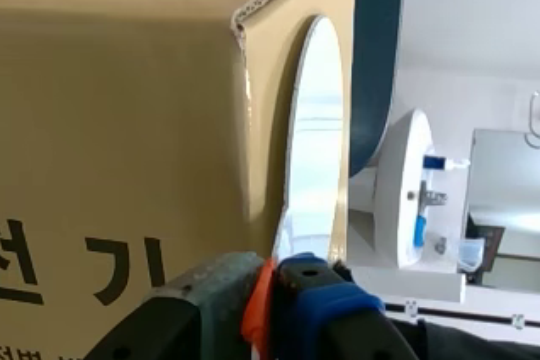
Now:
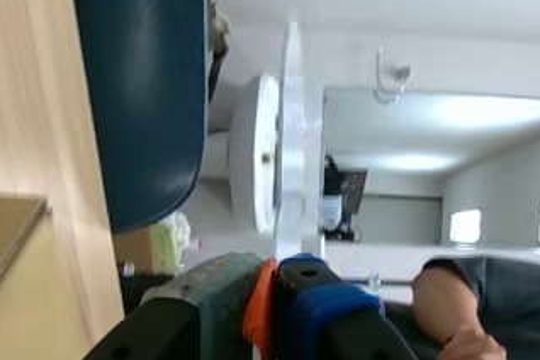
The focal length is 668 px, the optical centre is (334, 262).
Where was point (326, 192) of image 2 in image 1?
[468, 235]
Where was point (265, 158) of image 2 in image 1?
[411, 195]
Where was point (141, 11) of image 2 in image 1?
out of view
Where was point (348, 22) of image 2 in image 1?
[504, 67]
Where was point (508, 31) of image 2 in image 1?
out of view
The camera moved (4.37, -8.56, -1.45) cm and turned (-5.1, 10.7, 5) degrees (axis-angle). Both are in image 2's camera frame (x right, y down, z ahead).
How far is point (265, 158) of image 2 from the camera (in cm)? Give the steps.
Same point in image 1: (411, 195)
Lens distortion: small
Without the rotation = (411, 195) rotated by (5.1, -10.7, -5) degrees = (277, 133)
Disparity in y = 133 - 158 = -25 px
Pixels from centre = 133 - 262 = -129 px
Depth = (focal length · move down - pixels from centre · move ahead) / disparity = (668 · (-8.56) - (-129) · (-1.45)) / (-25) = (-5718.08 - 187.05) / (-25) = -5905.13 / (-25) = 236.2 cm
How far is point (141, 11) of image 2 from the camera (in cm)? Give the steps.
Same point in image 1: out of view, so can't triangulate
Depth by eye ≈ 51.1 cm
